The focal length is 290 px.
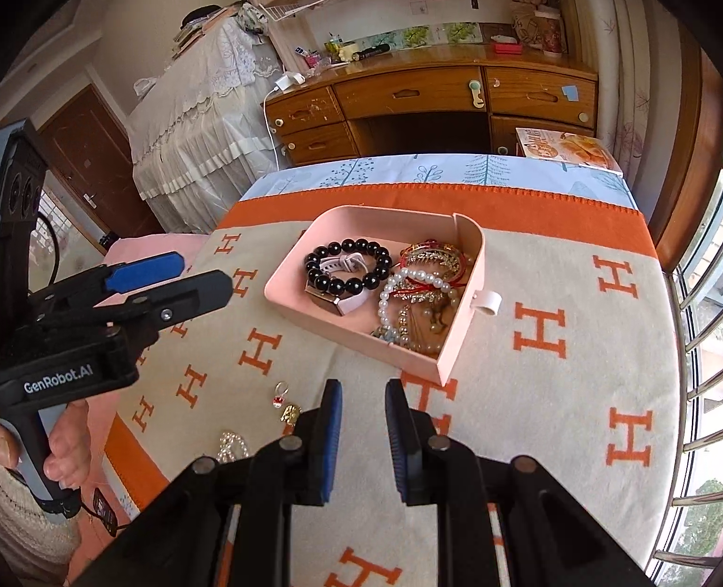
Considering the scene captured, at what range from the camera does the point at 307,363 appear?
9.93 inches

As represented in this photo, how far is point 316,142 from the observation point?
40.83 inches

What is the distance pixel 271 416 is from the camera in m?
0.23

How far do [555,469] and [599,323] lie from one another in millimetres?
124

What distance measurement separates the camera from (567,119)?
0.55 metres

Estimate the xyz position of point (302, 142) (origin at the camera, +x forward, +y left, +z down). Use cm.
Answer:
(105.8, 24.2, -62.7)

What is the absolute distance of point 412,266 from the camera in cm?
27.4

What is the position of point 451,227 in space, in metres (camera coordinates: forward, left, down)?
(0.245, -0.080, -0.060)

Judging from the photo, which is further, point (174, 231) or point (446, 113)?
point (174, 231)

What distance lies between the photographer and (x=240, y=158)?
1.11 meters

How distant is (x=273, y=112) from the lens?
0.95 meters

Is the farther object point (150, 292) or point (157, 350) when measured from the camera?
point (157, 350)

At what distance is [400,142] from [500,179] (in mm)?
907

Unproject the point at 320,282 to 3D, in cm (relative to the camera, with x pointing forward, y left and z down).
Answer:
(25.5, 3.7, -1.0)

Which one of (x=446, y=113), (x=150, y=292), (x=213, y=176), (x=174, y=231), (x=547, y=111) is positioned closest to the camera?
(x=150, y=292)

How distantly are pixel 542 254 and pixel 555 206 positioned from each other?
0.08 meters

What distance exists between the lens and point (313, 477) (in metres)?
0.07

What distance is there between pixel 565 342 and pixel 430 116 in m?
0.97

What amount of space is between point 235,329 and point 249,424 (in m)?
0.12

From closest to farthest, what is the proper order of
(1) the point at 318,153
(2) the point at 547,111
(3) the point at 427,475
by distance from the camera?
(3) the point at 427,475 → (2) the point at 547,111 → (1) the point at 318,153

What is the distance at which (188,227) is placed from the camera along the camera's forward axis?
181.5 cm

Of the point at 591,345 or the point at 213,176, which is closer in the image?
the point at 591,345

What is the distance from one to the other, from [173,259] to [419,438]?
0.617 ft
